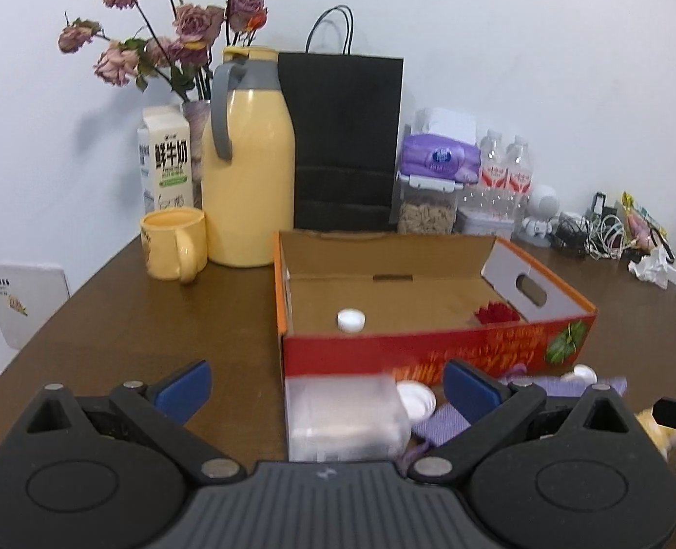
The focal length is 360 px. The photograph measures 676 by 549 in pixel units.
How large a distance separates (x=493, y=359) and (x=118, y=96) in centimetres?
82.5

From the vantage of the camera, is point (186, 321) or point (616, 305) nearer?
point (186, 321)

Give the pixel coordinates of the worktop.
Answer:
(135, 327)

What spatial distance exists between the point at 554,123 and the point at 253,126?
2.164 ft

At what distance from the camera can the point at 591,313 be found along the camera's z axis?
0.315m

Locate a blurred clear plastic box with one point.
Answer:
[343,418]

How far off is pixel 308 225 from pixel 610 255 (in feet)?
2.328

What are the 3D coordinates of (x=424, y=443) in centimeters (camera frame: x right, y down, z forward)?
(6.6, 12.9, 25.1)

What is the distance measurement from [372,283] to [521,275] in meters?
0.207

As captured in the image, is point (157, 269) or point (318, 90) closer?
point (157, 269)

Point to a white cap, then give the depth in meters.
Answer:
(415, 399), 0.281 meters

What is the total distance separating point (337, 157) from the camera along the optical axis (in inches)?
23.37

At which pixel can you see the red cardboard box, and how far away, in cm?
(433, 353), 28.6 cm

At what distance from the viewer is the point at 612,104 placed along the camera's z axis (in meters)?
0.633

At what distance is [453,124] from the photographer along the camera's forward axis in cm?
60.6

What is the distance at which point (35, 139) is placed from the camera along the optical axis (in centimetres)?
62.2

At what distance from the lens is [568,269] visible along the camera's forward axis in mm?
610

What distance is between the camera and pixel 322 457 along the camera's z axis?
21.8 cm

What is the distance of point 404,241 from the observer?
19.19 inches

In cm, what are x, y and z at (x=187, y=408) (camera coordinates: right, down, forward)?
(-5.2, 4.7, 11.3)

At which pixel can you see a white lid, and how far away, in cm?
[350, 319], 39.2 cm
